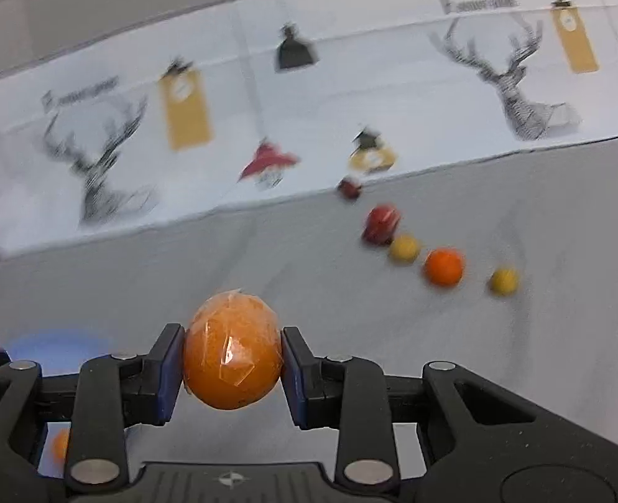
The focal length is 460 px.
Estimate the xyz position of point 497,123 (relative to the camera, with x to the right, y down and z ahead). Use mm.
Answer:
(274, -175, 607)

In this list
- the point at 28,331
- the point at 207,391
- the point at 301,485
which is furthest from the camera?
the point at 28,331

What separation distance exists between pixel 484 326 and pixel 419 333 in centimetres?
5.9

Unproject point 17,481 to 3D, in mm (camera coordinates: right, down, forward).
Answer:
(-37, 32, 48)

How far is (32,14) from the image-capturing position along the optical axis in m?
0.570

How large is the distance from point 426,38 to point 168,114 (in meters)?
0.396

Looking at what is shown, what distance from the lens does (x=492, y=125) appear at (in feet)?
1.997

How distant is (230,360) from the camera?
4.93 inches

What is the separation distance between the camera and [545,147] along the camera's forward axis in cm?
57.4

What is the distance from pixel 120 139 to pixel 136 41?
0.151 meters

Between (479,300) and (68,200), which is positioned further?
(68,200)

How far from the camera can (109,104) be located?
0.627 meters

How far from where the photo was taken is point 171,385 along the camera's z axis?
10.8 cm

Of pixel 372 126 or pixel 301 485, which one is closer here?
pixel 301 485

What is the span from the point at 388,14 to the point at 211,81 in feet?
0.915

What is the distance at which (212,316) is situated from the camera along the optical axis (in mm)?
134

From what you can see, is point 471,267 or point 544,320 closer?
point 544,320

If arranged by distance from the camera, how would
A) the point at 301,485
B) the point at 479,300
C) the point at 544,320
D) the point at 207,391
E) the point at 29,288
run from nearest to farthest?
the point at 301,485
the point at 207,391
the point at 544,320
the point at 479,300
the point at 29,288

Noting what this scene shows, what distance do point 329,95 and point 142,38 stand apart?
11.35 inches

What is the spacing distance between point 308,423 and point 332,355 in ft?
0.967

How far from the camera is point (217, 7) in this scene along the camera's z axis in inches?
23.55

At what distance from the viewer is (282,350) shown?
0.441 feet

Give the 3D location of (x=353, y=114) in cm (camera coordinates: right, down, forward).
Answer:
(6.5, -18.8, 62.6)
